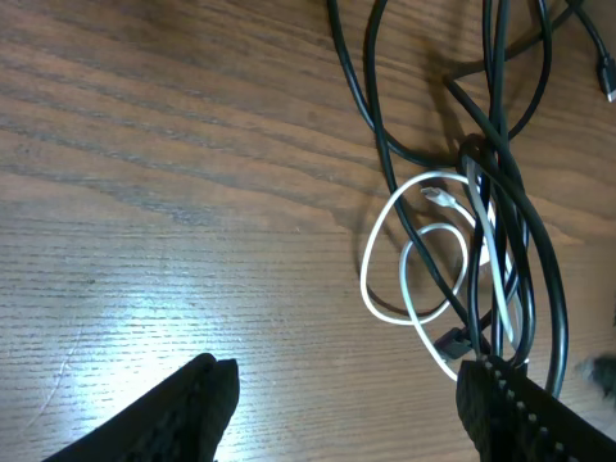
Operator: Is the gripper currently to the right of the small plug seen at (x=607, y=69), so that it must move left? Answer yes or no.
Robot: no
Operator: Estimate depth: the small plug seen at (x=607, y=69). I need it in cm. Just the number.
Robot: 28
